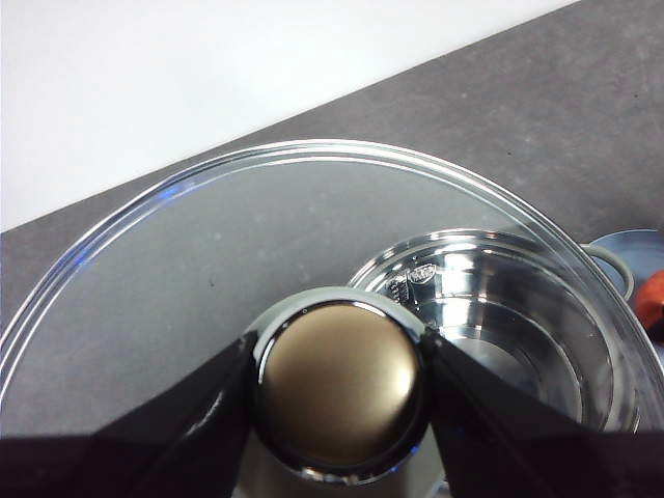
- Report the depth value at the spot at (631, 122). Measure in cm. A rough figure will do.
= 69
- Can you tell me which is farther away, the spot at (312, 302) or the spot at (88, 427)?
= spot at (88, 427)
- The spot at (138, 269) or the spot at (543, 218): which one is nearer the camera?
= spot at (543, 218)
